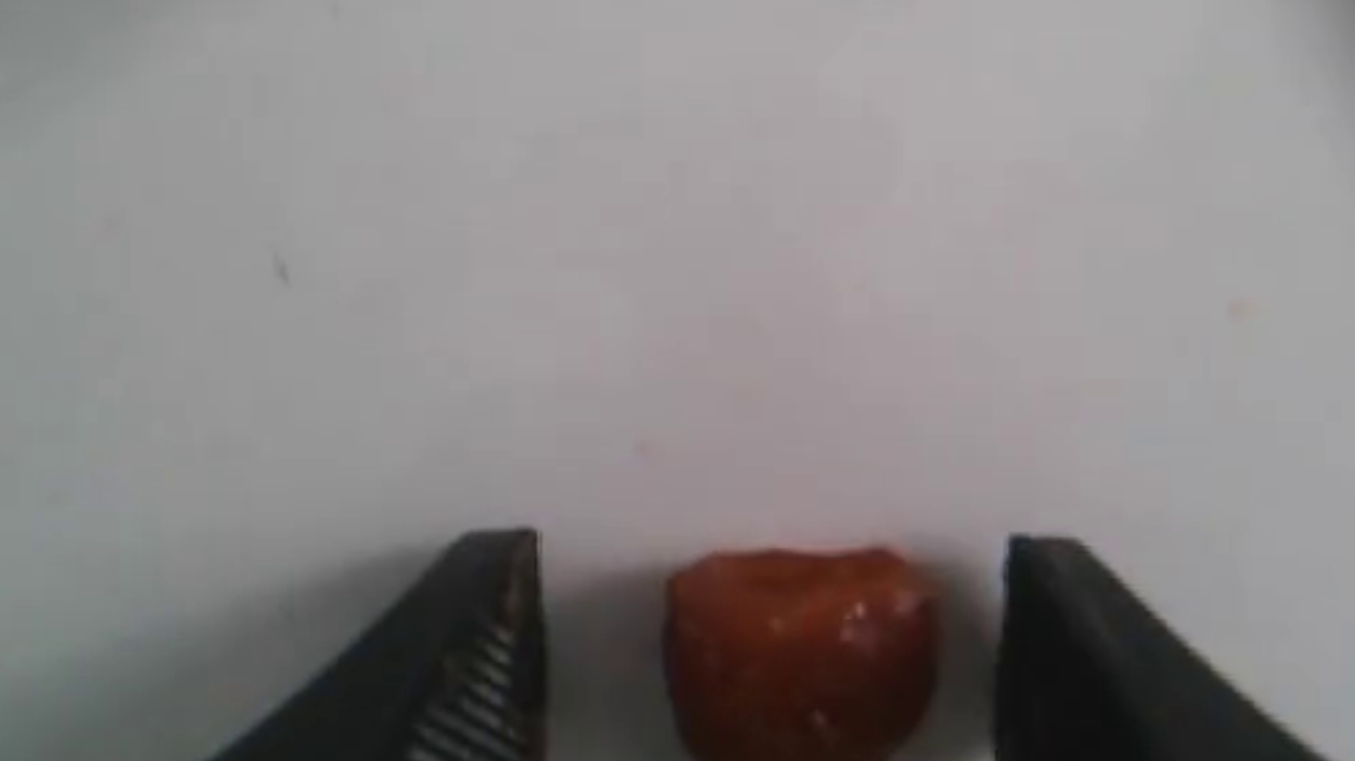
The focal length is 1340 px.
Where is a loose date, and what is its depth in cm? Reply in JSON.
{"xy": [797, 658], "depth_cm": 11.1}
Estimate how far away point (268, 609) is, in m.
0.127
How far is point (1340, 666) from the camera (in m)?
0.132
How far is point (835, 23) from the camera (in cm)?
12.3
